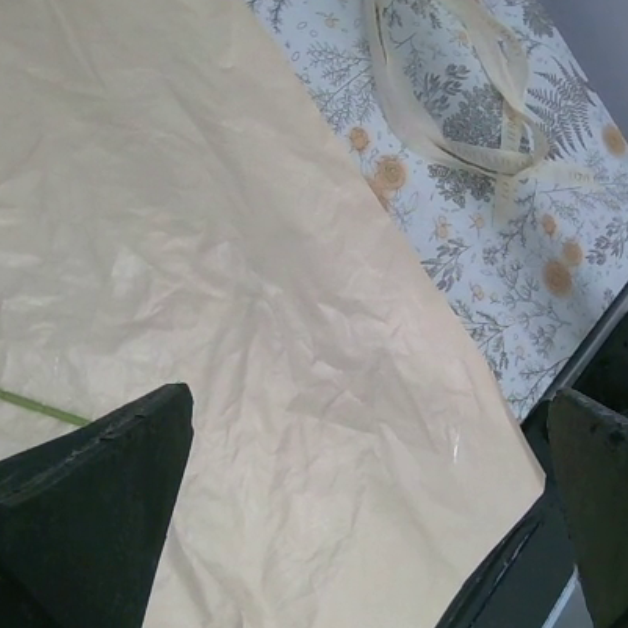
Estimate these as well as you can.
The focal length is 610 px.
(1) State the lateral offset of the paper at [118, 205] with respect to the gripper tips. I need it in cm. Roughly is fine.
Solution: 16 cm left to line up with the paper at [118, 205].
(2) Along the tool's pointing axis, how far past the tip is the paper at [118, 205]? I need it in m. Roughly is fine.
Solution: I'd say 0.23 m.
